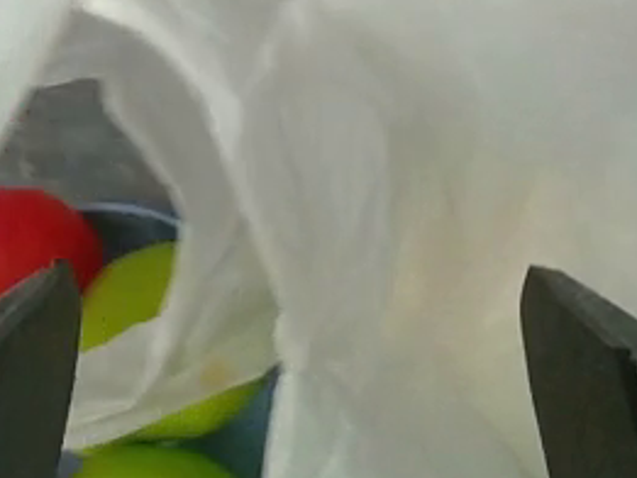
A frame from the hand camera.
Of pixel 32,469 and pixel 76,315, which has the smaller depth? Reply in plain English.
Between pixel 32,469 and pixel 76,315, the one that comes first in depth is pixel 32,469.

What's the distance from my viewpoint to pixel 64,132? Reply in plain English.
Pixel 64,132 lies at roughly 45.6 centimeters from the camera.

Could you estimate how far pixel 93,340 is from the camera? Reply in plain English.
The distance from the camera to pixel 93,340 is 35.5 centimeters.

What's the distance to pixel 20,52 from the camera position? Reply in plain English.
The z-distance from the camera to pixel 20,52 is 20.5 centimeters.

what's the real distance pixel 206,408 to pixel 162,332
Reply in plain English.
The estimated distance from pixel 162,332 to pixel 206,408 is 7.4 centimeters.

Need depth of pixel 162,332 from the camera. Reply in plain English.
As far as I can tell, pixel 162,332 is 28.3 centimeters from the camera.

Can you estimate how far pixel 76,315 is from pixel 20,52? Reply in plain English.
The distance from pixel 20,52 to pixel 76,315 is 7.6 centimeters.

